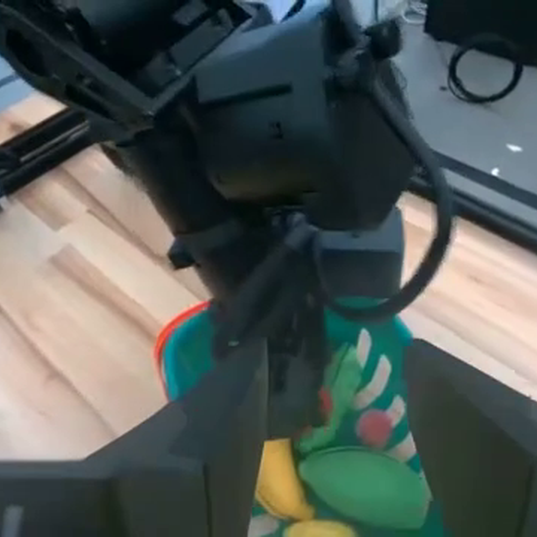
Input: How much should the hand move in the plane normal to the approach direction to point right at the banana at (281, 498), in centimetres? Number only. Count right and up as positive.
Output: (-2.1, -20.8)
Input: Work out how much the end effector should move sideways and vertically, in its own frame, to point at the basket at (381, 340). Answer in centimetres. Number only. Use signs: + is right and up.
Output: (5.2, -12.0)
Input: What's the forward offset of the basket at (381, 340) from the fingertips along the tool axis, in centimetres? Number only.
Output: 22.4
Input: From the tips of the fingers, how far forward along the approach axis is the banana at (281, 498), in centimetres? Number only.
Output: 16.0
